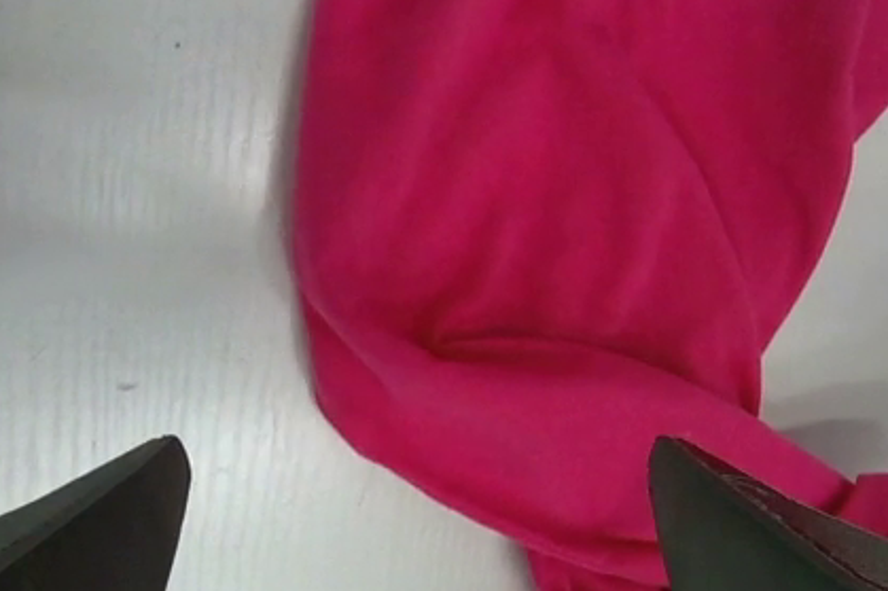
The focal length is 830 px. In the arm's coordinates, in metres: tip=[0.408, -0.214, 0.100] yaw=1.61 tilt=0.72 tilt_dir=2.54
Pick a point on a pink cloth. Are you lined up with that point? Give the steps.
Pink cloth: at (602, 62)
Where the gripper would land if lowered straight down: (265, 333)
Offset right in the picture ≈ 0.100 m
Offset up in the picture ≈ 0.069 m
Picture right, in the arm's axes = (cos(yaw), sin(yaw)) = (cos(1.61), sin(1.61)) = (-0.039, 0.999)
Picture up, in the arm's axes = (-sin(yaw), cos(yaw)) = (-0.999, -0.039)
Move = offset right × picture right + offset up × picture up = 0.100 × (-0.039, 0.999) + 0.069 × (-0.999, -0.039) = (-0.073, 0.097) m
Goal = tip + move = (0.408, -0.214) + (-0.073, 0.097) = (0.335, -0.117) m
Distance to move = √((-0.073)² + 0.097²) = 0.121 m
Lined up (within 0.02 m)? 0.121 ≥ 0.02, so no
